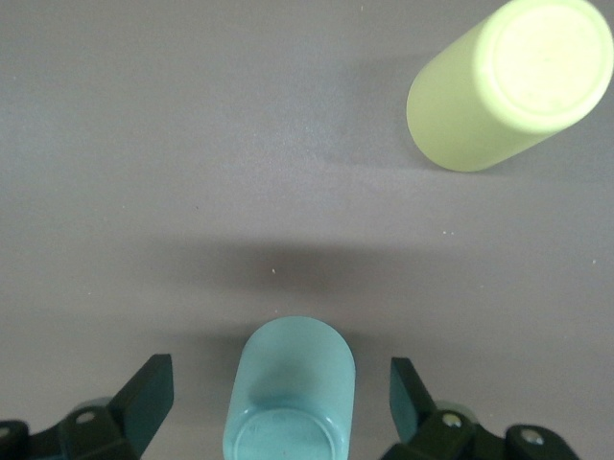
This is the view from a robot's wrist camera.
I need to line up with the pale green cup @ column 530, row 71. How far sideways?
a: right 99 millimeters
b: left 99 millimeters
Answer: a
